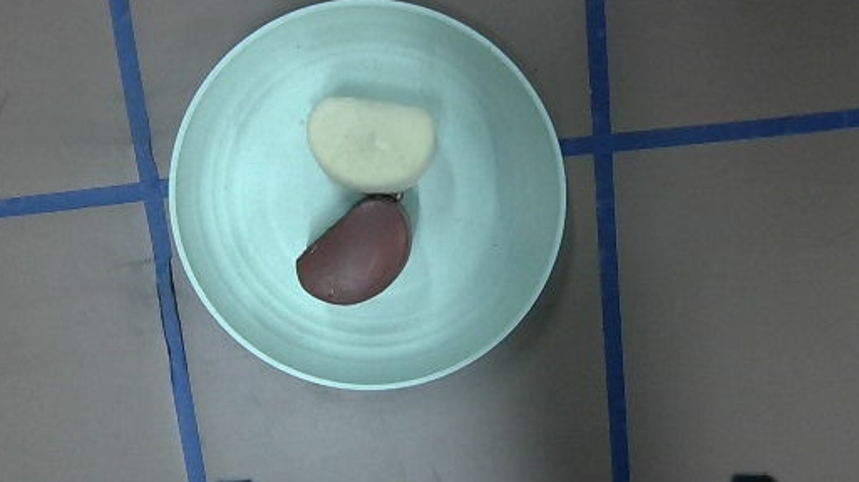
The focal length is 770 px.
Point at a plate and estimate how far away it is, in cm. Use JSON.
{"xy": [252, 198], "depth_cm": 41.3}
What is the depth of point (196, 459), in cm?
44.3
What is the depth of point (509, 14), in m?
0.40
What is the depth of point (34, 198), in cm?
41.5
